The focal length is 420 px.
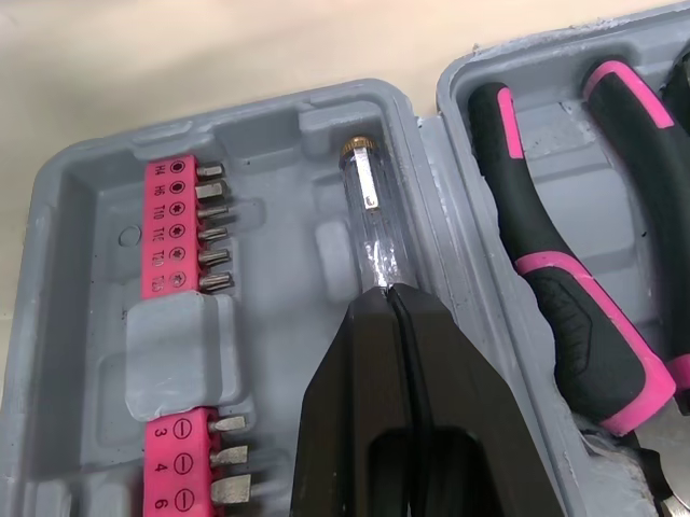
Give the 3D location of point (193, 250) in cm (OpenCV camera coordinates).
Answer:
(-4.3, -0.2, 11.8)

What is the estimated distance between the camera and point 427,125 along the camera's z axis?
0.409ft

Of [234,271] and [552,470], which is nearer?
[552,470]

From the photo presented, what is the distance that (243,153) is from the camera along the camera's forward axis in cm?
13.7

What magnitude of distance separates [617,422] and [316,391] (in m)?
0.07

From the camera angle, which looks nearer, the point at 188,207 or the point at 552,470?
the point at 552,470

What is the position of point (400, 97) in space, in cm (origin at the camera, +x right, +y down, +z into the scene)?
(1.6, -4.8, 12.6)

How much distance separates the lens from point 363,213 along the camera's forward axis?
0.12 m

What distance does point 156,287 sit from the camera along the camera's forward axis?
0.377 feet

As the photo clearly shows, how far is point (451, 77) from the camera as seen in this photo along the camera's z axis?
127mm

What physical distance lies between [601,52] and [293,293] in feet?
0.39

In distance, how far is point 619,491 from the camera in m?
0.09

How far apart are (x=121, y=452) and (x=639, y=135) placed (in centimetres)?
16.5

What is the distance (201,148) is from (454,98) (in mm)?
80

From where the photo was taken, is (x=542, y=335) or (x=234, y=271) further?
(x=234, y=271)

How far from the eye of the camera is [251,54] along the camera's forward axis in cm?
16.8

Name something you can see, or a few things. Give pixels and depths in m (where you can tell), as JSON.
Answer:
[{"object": "open tool case", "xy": [356, 97], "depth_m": 0.129}, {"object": "clear-handled driver", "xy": [370, 205]}]

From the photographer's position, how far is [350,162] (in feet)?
0.41
